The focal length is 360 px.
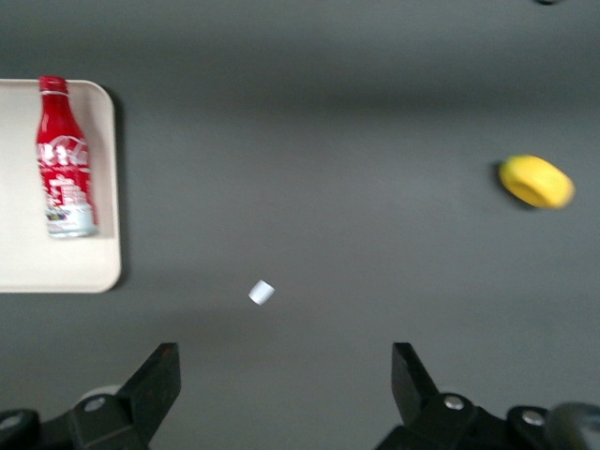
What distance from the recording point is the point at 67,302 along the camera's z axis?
47.9 centimetres

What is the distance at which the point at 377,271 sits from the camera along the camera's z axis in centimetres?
48.5

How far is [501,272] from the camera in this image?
0.490 m

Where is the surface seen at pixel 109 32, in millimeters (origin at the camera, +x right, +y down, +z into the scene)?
(-245, -242, 448)

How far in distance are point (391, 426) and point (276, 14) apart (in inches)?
22.63

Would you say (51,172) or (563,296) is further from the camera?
(563,296)

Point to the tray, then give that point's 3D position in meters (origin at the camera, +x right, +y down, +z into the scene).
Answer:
(66,273), at (-0.316, 0.064, 0.475)

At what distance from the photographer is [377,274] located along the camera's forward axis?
48.5 cm

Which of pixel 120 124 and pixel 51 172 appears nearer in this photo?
pixel 51 172

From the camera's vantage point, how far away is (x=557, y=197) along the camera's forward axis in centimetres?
43.6

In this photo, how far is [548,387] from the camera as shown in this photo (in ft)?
1.668

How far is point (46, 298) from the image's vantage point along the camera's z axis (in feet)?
1.570

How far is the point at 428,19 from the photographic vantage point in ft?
1.500

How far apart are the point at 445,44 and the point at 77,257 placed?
1.821ft

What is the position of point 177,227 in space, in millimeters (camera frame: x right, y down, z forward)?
(-166, 3, 473)

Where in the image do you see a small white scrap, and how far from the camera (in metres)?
(261,292), 0.483 metres

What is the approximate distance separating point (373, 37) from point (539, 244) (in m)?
0.354

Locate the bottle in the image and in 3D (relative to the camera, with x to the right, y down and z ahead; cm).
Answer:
[62,158], at (-28.4, -7.8, 42.0)

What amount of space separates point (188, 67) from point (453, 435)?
48.3 cm

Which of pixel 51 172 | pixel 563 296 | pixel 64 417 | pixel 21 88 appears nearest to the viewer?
pixel 64 417
